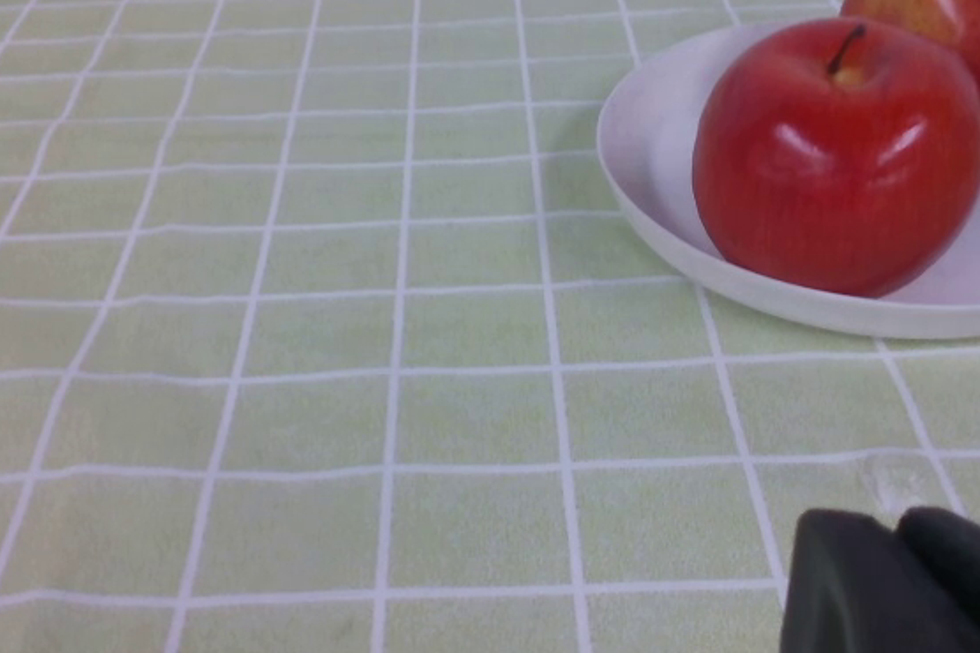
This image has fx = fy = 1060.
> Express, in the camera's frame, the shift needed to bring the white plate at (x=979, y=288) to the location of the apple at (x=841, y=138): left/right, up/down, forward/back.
Left 58 millimetres / up 36 millimetres / back 46 millimetres
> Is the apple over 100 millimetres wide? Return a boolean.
False
